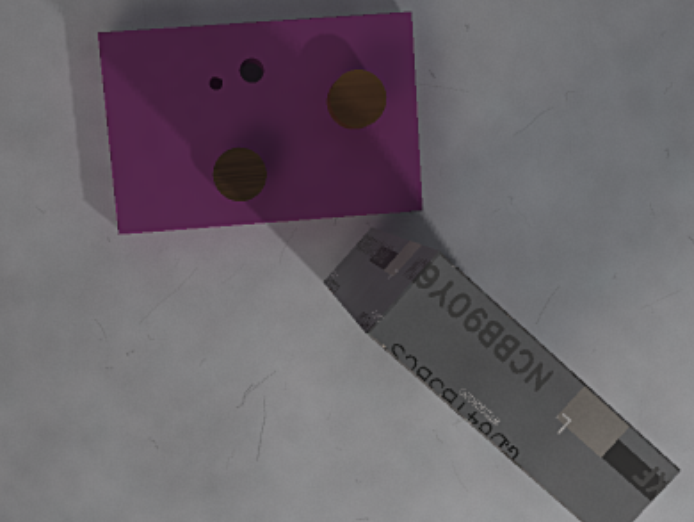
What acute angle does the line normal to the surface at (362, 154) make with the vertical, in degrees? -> around 0°
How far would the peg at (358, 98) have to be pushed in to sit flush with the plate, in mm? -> around 15 mm
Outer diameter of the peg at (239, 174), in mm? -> around 23 mm
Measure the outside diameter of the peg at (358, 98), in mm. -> around 24 mm
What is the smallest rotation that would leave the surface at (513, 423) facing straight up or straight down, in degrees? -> around 0°
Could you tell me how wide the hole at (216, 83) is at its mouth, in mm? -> around 6 mm
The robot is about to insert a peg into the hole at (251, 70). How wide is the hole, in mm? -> around 10 mm
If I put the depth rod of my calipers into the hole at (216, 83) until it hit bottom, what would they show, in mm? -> around 6 mm
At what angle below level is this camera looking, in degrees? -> around 81°
